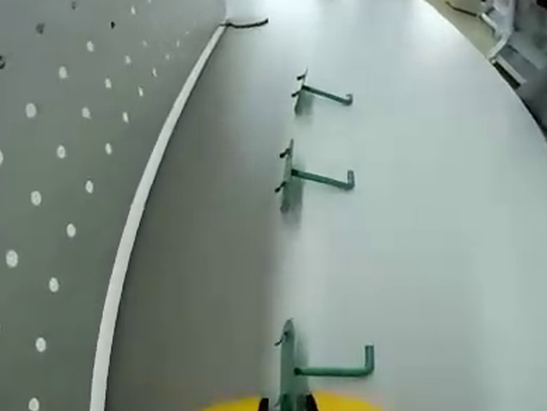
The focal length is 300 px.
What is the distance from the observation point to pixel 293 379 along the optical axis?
113 mm

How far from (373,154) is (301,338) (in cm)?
12.5

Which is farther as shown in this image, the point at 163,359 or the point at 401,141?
the point at 401,141

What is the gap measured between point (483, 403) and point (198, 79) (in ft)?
1.061

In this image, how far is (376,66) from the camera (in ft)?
0.845

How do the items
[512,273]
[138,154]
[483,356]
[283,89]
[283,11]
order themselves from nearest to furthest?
[483,356]
[512,273]
[138,154]
[283,89]
[283,11]

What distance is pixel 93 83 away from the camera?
4.78 inches

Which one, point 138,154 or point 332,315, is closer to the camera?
point 332,315

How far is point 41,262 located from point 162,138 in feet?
0.438

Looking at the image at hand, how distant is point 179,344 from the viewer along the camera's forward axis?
4.97 inches

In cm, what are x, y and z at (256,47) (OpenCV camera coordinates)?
(-1.9, -17.6, 29.5)

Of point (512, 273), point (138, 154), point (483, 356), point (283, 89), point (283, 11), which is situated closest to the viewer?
point (483, 356)

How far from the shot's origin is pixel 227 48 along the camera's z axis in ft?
0.986

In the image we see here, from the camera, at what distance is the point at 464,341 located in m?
0.114

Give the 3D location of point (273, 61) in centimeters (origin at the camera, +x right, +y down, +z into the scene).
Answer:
(-0.1, -14.3, 27.0)

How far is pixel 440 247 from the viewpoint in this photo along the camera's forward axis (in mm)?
145

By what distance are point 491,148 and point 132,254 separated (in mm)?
268

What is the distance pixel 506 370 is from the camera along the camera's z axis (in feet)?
0.329

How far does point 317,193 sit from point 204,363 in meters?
0.110

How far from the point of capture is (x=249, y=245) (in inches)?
6.08

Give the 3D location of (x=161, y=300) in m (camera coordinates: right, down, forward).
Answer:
(-0.059, 0.047, 0.140)

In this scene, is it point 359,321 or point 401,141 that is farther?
point 401,141

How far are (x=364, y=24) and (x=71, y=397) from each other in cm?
45.8
